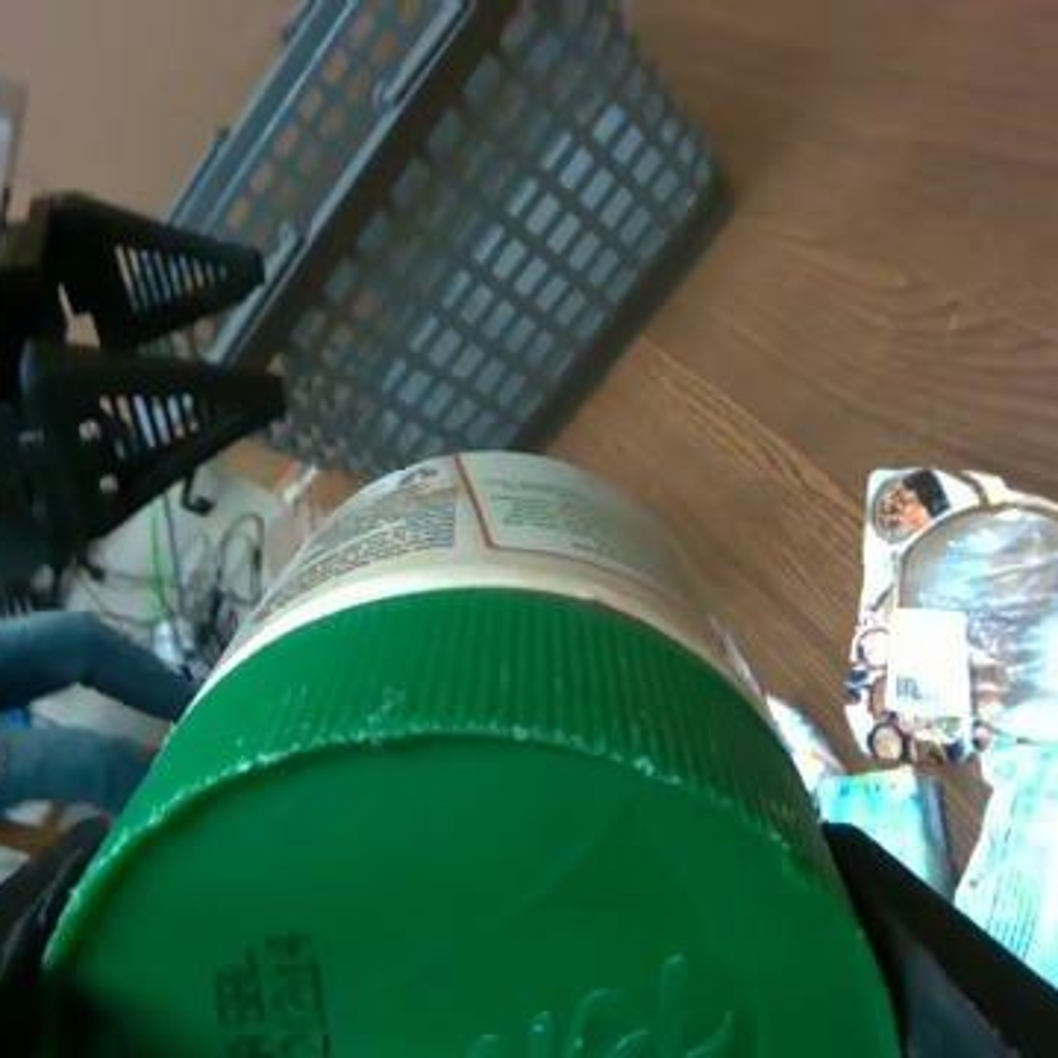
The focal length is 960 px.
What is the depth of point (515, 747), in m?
0.061
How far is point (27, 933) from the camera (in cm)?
6.7
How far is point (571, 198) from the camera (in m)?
0.631
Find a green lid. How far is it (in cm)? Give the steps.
Pixel: (462, 850)
Opposite edges: (119, 824), (815, 824)
Size in pixels = 815 - 119 = 696 px
Physical size ≈ 4.9 cm
Depth = focal length * physical size / size in pixels = 960 * 4.9 / 696 = 6.8 cm
